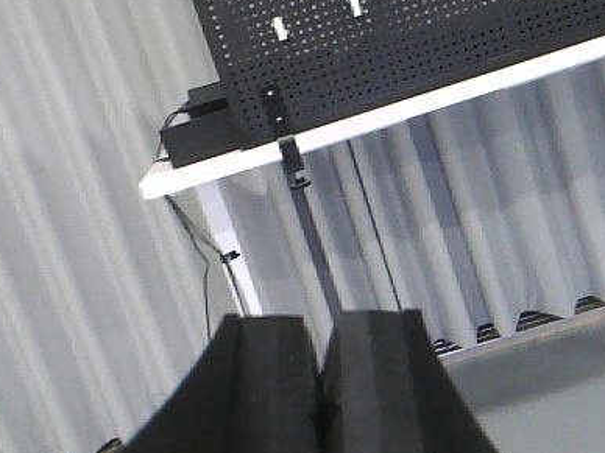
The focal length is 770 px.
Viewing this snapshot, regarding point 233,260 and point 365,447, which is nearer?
point 365,447

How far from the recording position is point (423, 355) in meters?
0.102

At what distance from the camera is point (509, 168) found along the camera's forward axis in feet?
6.446

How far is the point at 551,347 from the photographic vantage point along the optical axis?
2008mm

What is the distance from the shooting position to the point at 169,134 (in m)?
1.266

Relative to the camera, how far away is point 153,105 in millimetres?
1941

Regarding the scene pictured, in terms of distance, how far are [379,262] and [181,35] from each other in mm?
761

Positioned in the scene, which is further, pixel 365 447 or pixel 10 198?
pixel 10 198

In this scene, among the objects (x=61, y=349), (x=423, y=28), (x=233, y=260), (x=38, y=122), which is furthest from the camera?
(x=61, y=349)

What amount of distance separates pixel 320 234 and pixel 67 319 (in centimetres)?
69.1

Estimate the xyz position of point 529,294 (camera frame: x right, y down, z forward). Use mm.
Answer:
(616, 185, 2095)

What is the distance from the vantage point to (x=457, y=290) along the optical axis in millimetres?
2042

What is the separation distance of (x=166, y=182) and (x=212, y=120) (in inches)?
5.06

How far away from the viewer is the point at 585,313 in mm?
2062

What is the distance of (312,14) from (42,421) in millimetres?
1451

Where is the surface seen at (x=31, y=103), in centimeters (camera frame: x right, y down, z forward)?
(-67.0, -30.7, 191.3)

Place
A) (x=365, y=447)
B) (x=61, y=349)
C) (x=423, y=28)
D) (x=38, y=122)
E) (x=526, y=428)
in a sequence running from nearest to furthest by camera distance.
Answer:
(x=365, y=447)
(x=423, y=28)
(x=526, y=428)
(x=38, y=122)
(x=61, y=349)

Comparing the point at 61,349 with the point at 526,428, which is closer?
the point at 526,428

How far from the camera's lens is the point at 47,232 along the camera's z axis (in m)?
1.972

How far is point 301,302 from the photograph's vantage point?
206.7cm

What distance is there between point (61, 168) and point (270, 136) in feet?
2.971

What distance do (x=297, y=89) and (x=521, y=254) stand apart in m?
1.066

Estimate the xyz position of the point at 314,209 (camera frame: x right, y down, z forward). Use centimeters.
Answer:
(3.1, -4.4, 197.5)
